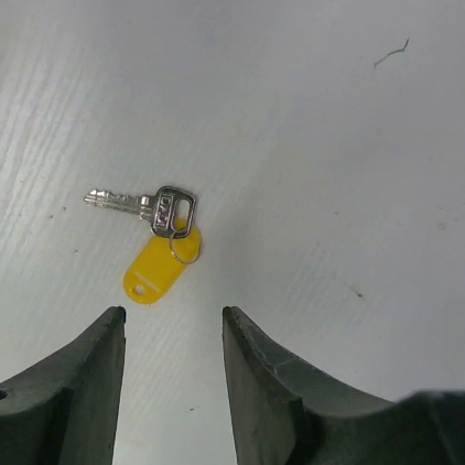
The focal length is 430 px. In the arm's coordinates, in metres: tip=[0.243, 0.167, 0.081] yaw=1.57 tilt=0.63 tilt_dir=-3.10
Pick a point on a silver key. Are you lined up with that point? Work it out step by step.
Silver key: pixel (155, 208)
Going straight down, the gripper lands at: (179, 265)
Gap right in the picture ~ -0.012 m
Gap up in the picture ~ 0.029 m
Picture right, in the arm's axes = (cos(yaw), sin(yaw)) = (cos(1.57), sin(1.57)) = (0.001, 1.000)
Picture up, in the arm's axes = (-sin(yaw), cos(yaw)) = (-1.000, 0.001)
Move = gap right * picture right + gap up * picture up = -0.012 * (0.001, 1.000) + 0.029 * (-1.000, 0.001) = (-0.029, -0.012) m
Goal = tip + move = (0.243, 0.167) + (-0.029, -0.012) = (0.214, 0.155) m
Length of the move = sqrt((-0.029)**2 + (-0.012)**2) = 0.031 m
Lined up (within 0.02 m)? 0.031 >= 0.02, so no
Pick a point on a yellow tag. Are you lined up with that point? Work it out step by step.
Yellow tag: pixel (155, 269)
Going straight down, the gripper lands at: (179, 265)
Gap right in the picture ~ -0.012 m
Gap up in the picture ~ -0.002 m
Picture right, in the arm's axes = (cos(yaw), sin(yaw)) = (cos(1.57), sin(1.57)) = (0.001, 1.000)
Picture up, in the arm's axes = (-sin(yaw), cos(yaw)) = (-1.000, 0.001)
Move = gap right * picture right + gap up * picture up = -0.012 * (0.001, 1.000) + (-0.002) * (-1.000, 0.001) = (0.002, -0.012) m
Goal = tip + move = (0.243, 0.167) + (0.002, -0.012) = (0.245, 0.155) m
Length of the move = sqrt(0.002**2 + (-0.012)**2) = 0.012 m
Lined up (within 0.02 m)? 0.012 < 0.02, so yes
